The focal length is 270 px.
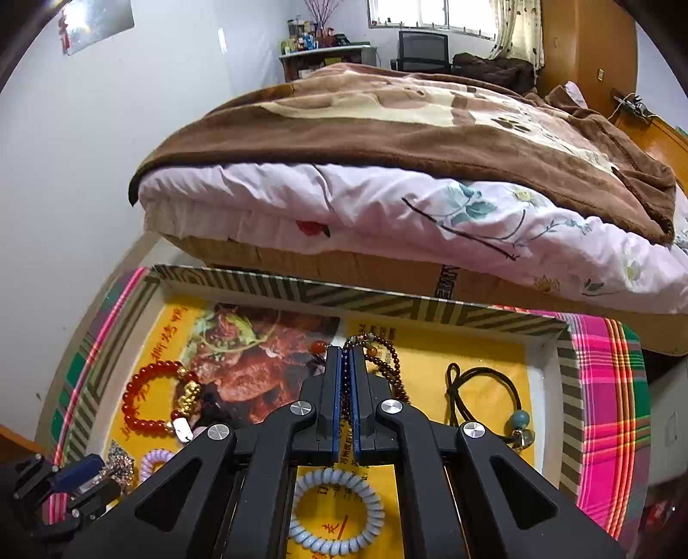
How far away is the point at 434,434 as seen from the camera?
7.1 centimetres

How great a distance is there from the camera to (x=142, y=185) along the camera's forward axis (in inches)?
19.26

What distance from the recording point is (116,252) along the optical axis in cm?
93.5

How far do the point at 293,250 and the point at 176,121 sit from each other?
129.4cm

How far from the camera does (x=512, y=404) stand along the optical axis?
0.13 meters

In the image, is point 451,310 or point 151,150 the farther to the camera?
point 151,150

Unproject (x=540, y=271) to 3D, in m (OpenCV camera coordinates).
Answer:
(0.307, -0.026, 0.325)

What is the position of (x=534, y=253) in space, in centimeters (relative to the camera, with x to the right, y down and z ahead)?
(28.6, -5.2, 31.7)

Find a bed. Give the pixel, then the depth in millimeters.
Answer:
(387, 206), 372 millimeters

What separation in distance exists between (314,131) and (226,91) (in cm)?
141.1

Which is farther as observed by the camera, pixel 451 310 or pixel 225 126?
pixel 225 126

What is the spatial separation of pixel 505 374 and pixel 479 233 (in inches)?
9.97

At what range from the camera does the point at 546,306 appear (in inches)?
13.86

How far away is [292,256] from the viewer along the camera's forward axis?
51.2cm

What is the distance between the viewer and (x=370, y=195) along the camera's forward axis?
37.8cm

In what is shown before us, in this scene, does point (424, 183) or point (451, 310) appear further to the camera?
point (424, 183)

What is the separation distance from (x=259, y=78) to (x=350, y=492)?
2.31 m

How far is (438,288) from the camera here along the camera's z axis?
0.45 m
